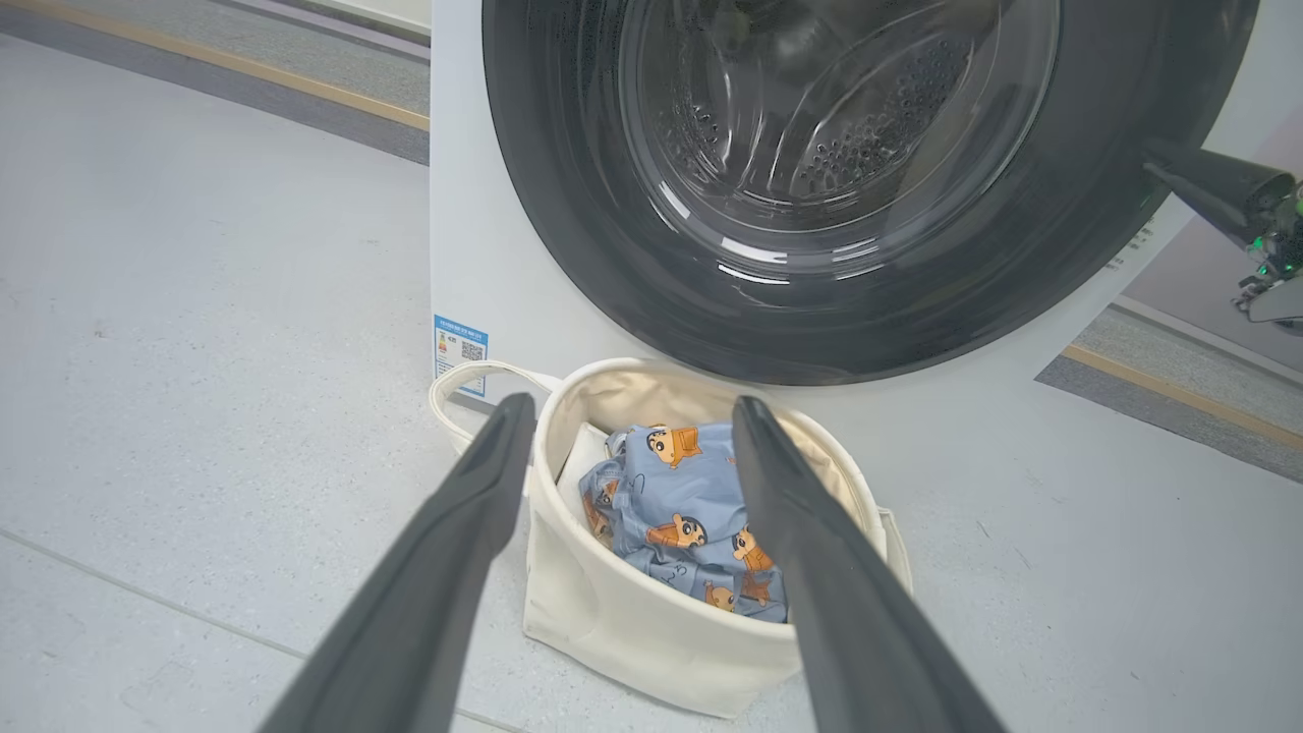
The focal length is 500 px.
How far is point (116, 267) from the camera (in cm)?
71.0
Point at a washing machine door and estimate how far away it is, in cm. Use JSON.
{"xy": [571, 205], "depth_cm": 41.8}
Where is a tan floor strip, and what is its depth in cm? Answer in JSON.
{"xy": [1182, 391], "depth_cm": 108.6}
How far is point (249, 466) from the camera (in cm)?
54.8
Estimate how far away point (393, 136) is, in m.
1.189
